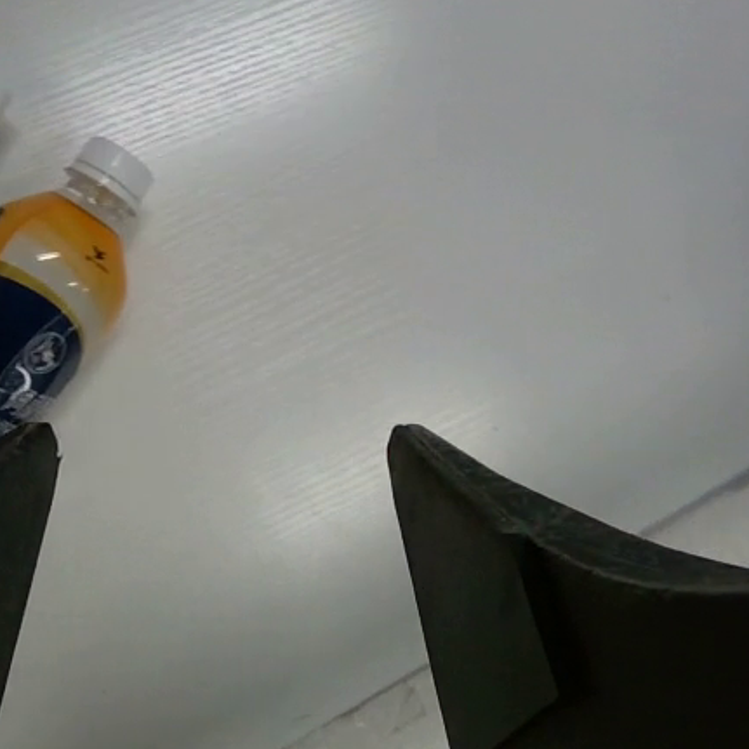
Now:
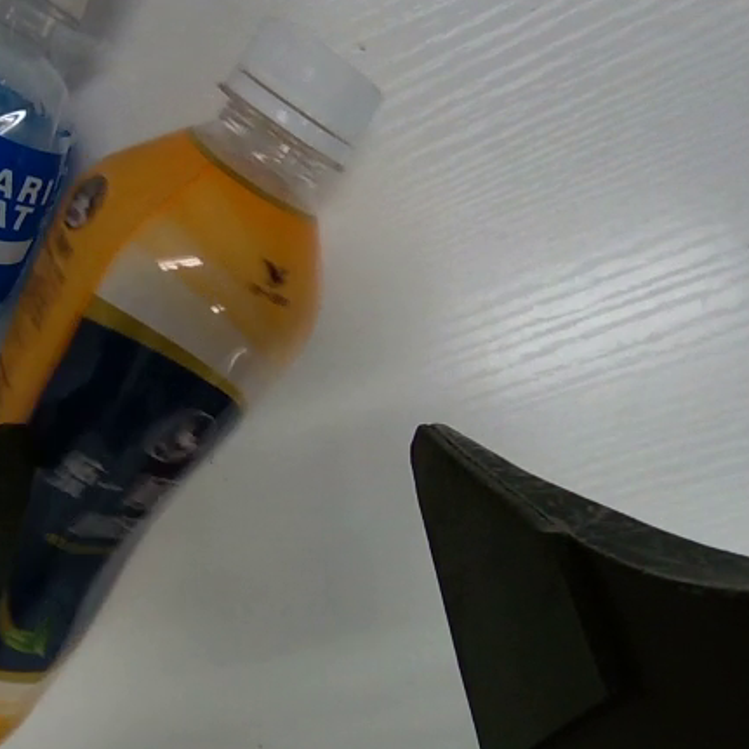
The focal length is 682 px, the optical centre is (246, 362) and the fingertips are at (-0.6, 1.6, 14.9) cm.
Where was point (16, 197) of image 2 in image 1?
out of view
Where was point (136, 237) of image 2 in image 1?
[23, 228]
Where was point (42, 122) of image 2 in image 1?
out of view
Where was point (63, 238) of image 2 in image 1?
out of view
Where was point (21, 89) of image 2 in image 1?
out of view
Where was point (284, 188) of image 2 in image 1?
[104, 220]
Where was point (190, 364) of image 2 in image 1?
[53, 299]
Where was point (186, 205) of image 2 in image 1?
[52, 215]
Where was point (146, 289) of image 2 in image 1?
[29, 256]
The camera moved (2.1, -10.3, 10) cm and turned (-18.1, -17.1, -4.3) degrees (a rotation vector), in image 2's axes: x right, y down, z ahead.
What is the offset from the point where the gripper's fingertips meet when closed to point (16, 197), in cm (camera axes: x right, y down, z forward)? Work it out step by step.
Match in image 1: out of view, so can't triangulate
Depth by eye ≈ 14.7 cm
Right of the camera = (x - centre x) * depth / focal length = (16 - 246) * 14.7 / 682 = -5.0 cm
Down from the camera = (y - centre y) * depth / focal length = (197 - 362) * 14.7 / 682 = -3.6 cm
From the fingertips = (right, down, depth) - fingertips = (-5.0, -3.6, 14.7) - (-0.6, 1.6, 14.9) = (-4.4, -5.2, -0.2) cm
Between the fingers? no
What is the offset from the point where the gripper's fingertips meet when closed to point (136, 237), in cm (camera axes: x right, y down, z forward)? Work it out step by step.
Match in image 1: (23, 228)
Lens distortion: small
Without the rotation = (23, 228) rotated by (18.1, 17.1, 4.3) degrees = (242, -17)
Shift in y = -17 - 237 = -254 px
Pixels from centre = -17 - 362 = -379 px
Depth = (focal length * move down - pixels from centre * move ahead) / shift = (682 * (-10.3) - (-379) * 10) / (-254) = (-7024.6 - (-3790)) / (-254) = -3234.6 / (-254) = 12.7 cm
Right of the camera = (x - centre x) * depth / focal length = (136 - 246) * 12.7 / 682 = -2.0 cm
Down from the camera = (y - centre y) * depth / focal length = (237 - 362) * 12.7 / 682 = -2.3 cm
From the fingertips = (right, down, depth) - fingertips = (-2.0, -2.3, 12.7) - (-0.6, 1.6, 14.9) = (-1.4, -3.9, -2.2) cm
Between the fingers? no
